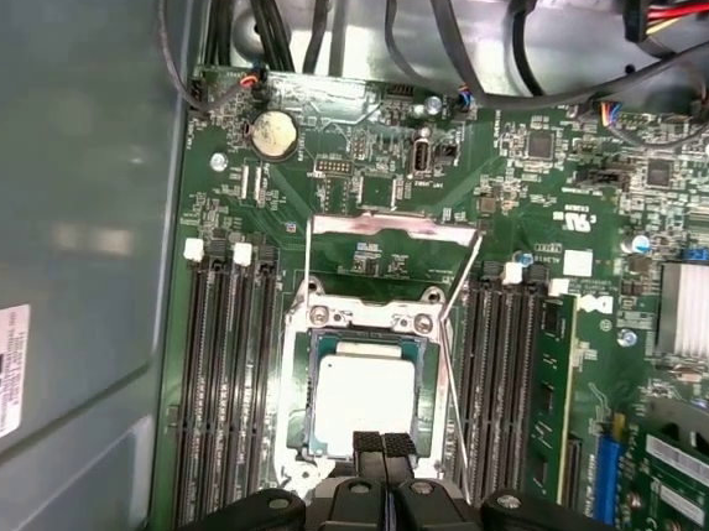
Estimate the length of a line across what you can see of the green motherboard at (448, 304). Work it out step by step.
True size ≈ 22.7 cm
Endpoints: (170, 304), (661, 304)
Size in pixels = 661 - 170 = 491 px
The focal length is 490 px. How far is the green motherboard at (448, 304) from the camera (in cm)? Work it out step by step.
Distance = focal length · true size / size in pixels = 490 · 22.7 / 491 = 22.7 cm
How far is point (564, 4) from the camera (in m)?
0.243
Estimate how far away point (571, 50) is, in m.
0.242
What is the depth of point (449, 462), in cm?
22.2
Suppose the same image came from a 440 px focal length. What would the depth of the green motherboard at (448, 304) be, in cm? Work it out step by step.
Distance = focal length · true size / size in pixels = 440 · 22.7 / 491 = 20.3 cm
